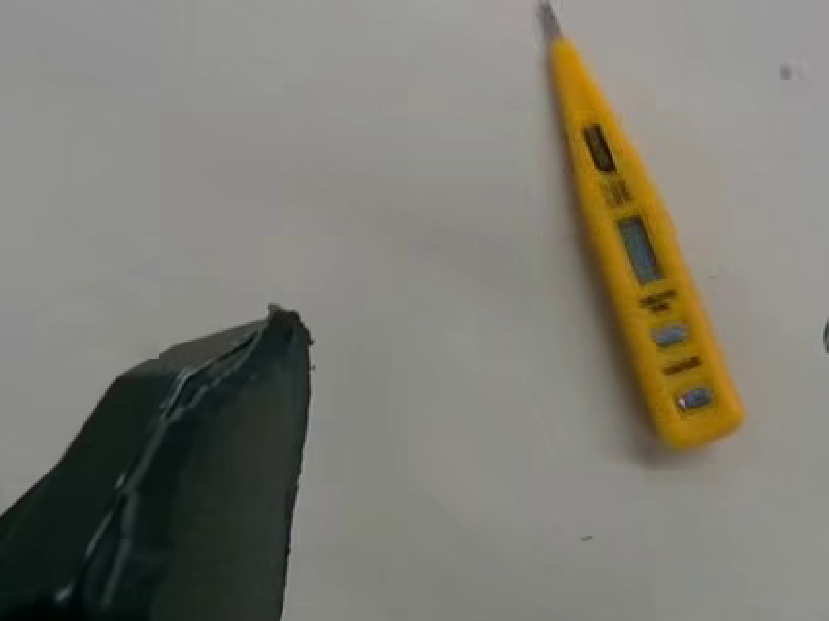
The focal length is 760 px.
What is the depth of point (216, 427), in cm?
6.7
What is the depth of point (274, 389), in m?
0.083
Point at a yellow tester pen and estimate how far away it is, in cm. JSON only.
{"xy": [680, 367], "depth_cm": 15.4}
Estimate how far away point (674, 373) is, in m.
0.154
